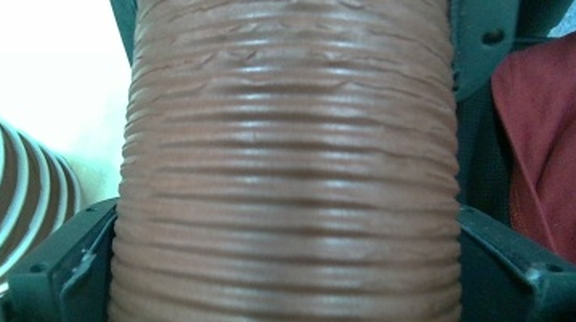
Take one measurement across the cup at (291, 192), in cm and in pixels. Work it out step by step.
True size ≈ 5.7 cm
Endpoints: (121, 192), (456, 192)
Apparent size = 456 - 121 = 335 px
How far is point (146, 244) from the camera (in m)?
0.056
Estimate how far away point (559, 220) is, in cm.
20.3
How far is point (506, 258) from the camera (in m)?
0.061
